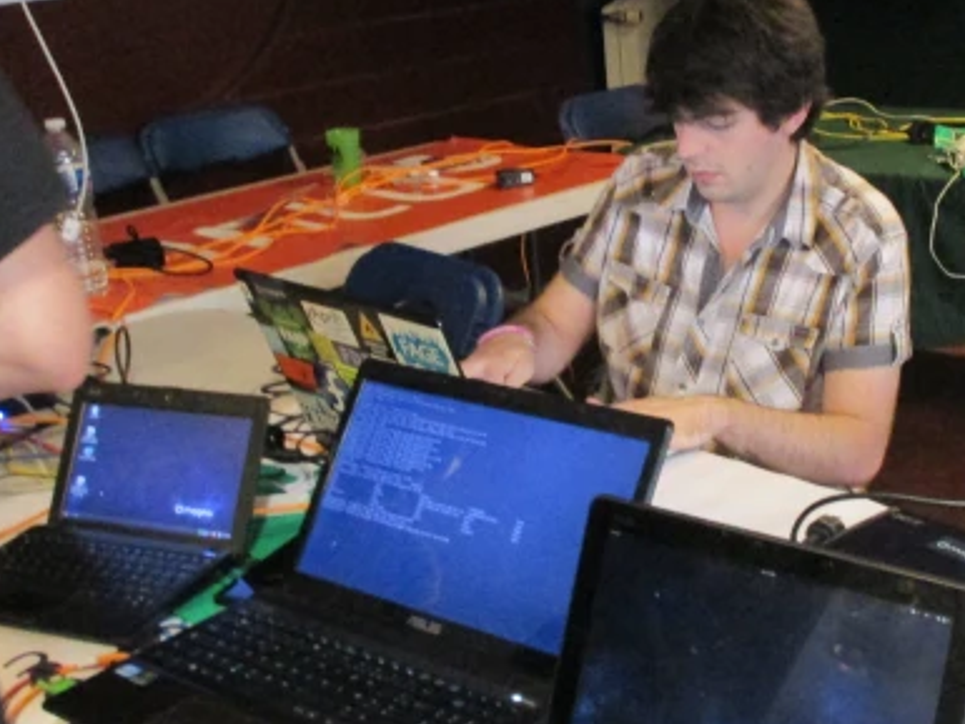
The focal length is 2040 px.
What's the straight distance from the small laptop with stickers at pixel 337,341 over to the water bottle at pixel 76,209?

1.05 m

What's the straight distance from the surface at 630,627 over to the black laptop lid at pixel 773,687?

0.12 m

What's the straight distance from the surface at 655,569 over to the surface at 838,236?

0.83 m

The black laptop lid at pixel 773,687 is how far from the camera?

1.40 m

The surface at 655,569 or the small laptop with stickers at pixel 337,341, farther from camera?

the small laptop with stickers at pixel 337,341

